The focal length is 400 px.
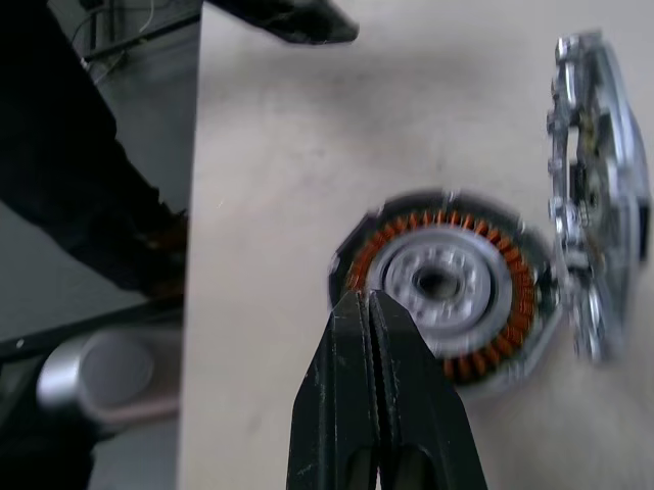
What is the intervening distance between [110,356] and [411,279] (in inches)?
12.14

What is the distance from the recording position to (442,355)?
0.454ft

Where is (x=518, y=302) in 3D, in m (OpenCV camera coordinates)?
(0.070, 0.021, 0.141)

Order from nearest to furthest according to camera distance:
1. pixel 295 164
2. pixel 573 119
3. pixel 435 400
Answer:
pixel 435 400 < pixel 573 119 < pixel 295 164

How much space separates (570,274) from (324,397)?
93mm

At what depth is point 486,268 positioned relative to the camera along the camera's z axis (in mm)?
148

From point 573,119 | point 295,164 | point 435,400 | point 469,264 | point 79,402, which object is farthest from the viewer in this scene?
point 79,402

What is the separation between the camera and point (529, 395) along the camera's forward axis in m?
0.13

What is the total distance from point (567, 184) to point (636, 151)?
38 mm

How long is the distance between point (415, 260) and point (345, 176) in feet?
0.23

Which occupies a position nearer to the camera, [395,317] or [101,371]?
[395,317]

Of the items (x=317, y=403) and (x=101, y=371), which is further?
(x=101, y=371)

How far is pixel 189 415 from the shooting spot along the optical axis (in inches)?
6.11

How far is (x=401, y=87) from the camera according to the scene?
239 millimetres

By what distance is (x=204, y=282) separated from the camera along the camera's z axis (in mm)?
188

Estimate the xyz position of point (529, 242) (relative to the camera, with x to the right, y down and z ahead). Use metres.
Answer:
(0.078, -0.001, 0.149)

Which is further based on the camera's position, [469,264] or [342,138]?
[342,138]

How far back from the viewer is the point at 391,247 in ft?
0.52

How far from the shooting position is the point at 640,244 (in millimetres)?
85

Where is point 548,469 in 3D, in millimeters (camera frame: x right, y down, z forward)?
(72, 71, 125)

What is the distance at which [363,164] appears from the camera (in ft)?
0.69

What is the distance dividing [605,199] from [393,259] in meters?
0.08

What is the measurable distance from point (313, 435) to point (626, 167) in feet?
0.27
